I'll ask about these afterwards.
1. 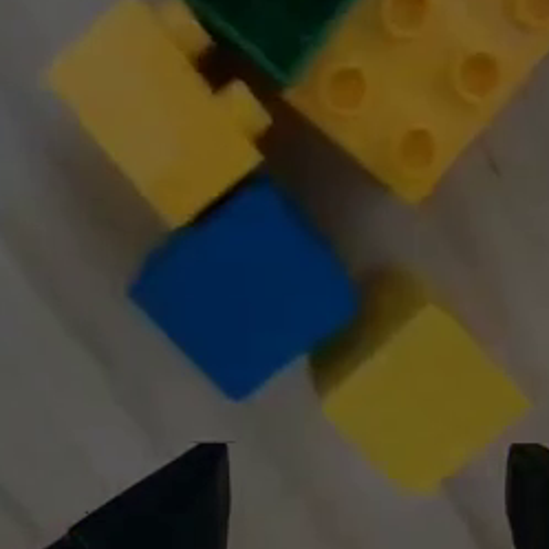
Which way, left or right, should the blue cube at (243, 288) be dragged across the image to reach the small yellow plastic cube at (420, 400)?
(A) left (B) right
(B) right
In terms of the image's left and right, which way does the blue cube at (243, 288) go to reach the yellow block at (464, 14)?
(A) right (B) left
(A) right
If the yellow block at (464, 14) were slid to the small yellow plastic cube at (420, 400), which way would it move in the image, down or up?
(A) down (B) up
(A) down
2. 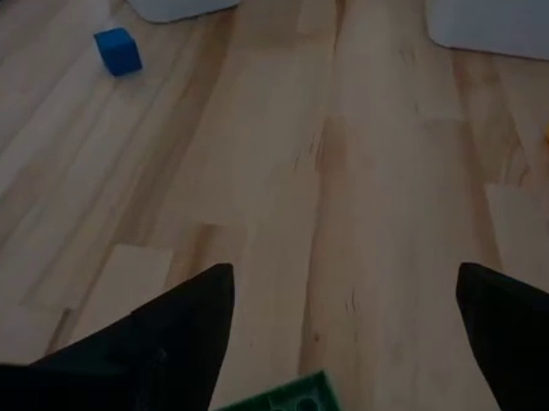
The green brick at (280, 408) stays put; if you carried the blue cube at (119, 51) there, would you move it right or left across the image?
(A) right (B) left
(A) right
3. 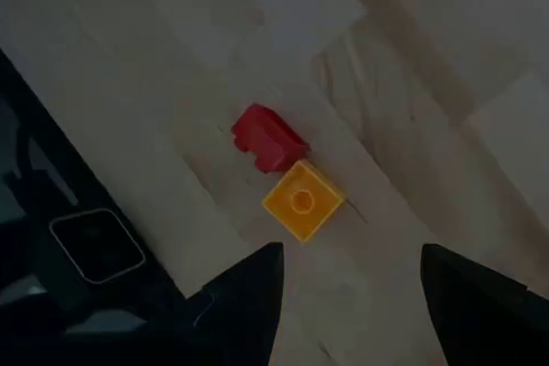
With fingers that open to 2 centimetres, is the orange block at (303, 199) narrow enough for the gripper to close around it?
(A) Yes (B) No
(B) No
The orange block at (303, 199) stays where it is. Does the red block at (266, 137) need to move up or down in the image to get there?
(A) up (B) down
(B) down
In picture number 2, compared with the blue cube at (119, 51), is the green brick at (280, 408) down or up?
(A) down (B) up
(A) down
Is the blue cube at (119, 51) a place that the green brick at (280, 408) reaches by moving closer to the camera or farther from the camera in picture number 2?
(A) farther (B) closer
(A) farther
